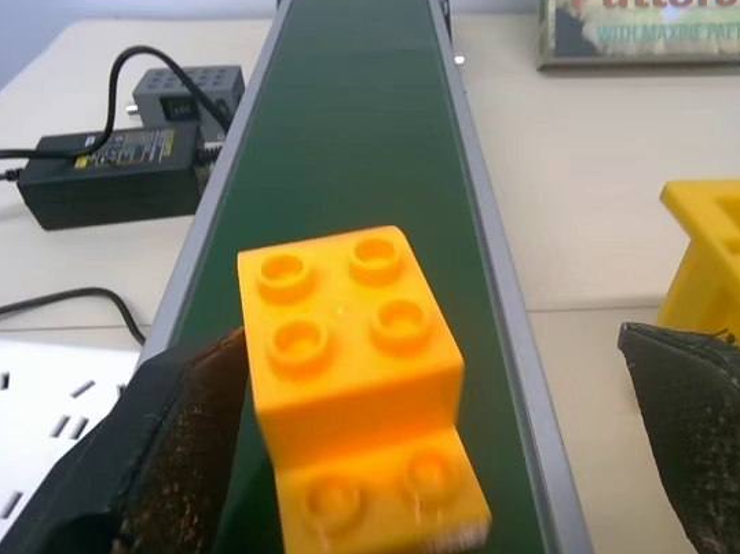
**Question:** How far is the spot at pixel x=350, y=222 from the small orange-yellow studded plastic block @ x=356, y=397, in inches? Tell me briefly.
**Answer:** Estimated: 4 in.

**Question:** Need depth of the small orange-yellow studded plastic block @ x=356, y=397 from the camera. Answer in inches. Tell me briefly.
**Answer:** 3 in or so.

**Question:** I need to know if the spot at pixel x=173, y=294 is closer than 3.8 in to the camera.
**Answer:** No.

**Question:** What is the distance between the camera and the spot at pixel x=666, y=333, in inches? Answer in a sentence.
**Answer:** I'd estimate 3 in.

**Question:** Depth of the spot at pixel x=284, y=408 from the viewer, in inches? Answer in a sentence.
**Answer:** The camera is 3 in from the spot at pixel x=284, y=408.

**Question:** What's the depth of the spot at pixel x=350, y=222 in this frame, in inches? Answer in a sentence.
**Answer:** The spot at pixel x=350, y=222 sits about 7 in away.

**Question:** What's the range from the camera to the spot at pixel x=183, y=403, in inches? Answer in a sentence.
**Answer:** I'd say 3 in.

